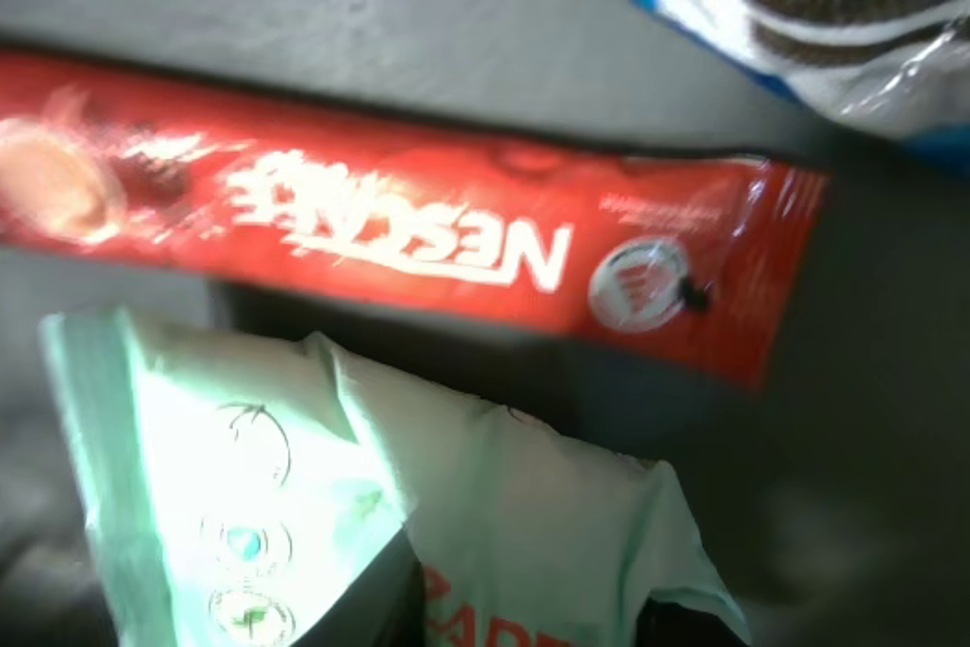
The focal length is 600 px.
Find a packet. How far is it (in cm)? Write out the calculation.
Location: (100, 163)
Opposite edges: (338, 297), (371, 117)
Size in the image = √((371 - 338)² + (297 - 117)²) = 183 px
Actual size ≈ 2.6 cm
Depth = focal length × actual size / size in the image = 600 × 2.6 / 183 = 8.5 cm
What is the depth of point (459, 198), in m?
0.08
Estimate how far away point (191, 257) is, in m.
0.09
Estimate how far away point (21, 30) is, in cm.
8.2
